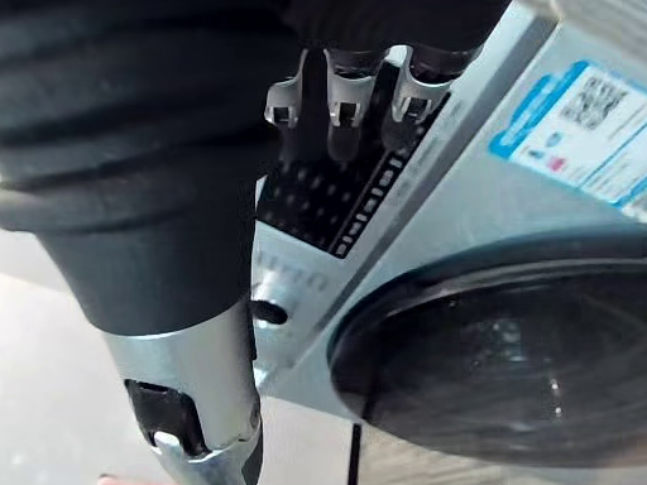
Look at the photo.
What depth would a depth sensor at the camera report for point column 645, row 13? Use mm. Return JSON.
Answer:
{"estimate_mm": 207}
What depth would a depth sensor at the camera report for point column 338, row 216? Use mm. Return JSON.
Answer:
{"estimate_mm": 290}
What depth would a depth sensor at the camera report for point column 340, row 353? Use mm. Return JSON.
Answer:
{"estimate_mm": 398}
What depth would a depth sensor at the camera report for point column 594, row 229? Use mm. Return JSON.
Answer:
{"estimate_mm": 270}
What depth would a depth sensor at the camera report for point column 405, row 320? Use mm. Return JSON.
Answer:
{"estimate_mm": 340}
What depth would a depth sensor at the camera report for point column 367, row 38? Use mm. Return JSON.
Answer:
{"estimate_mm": 78}
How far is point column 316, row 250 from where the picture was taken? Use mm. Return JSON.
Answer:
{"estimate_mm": 316}
